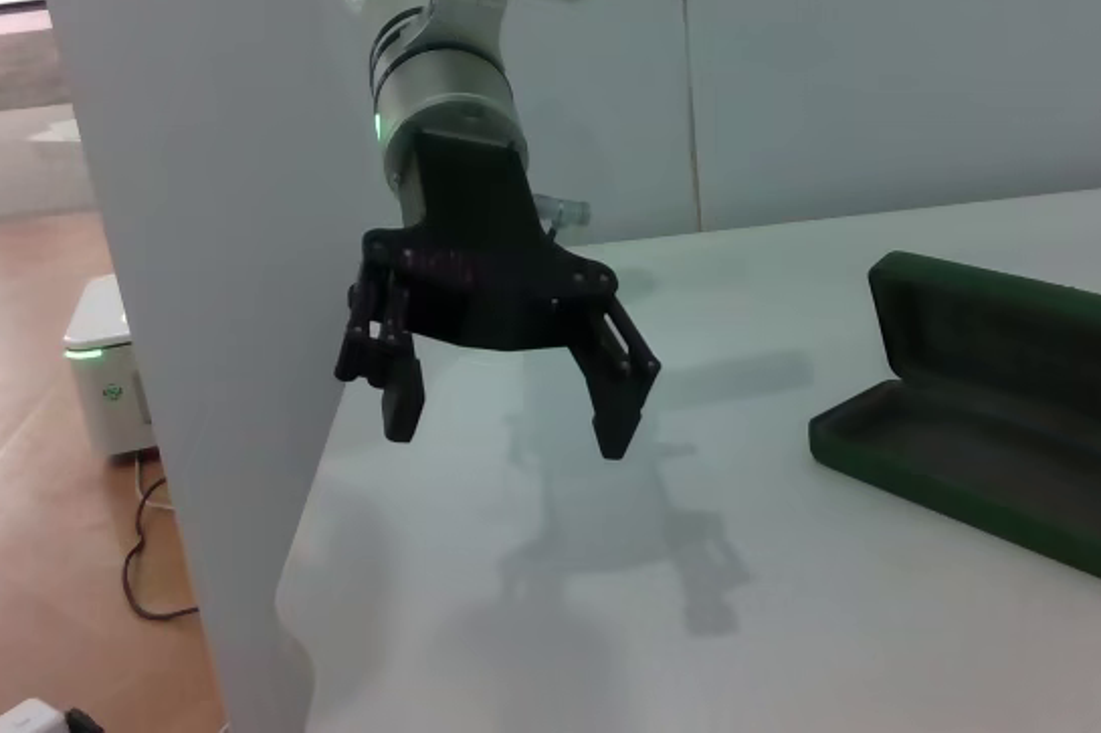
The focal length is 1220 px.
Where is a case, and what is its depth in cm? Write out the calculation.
Location: (1079, 425)
Opposite edges: (998, 535), (1091, 294)
Size in the image = √((1091 − 998)² + (535 − 294)²) = 258 px
Physical size ≈ 10.2 cm
Distance from the camera = focal length × physical size / size in the image = 1220 × 10.2 / 258 = 48.2 cm
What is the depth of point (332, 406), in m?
0.876
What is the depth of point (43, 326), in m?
2.887
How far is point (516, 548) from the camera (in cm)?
49.5
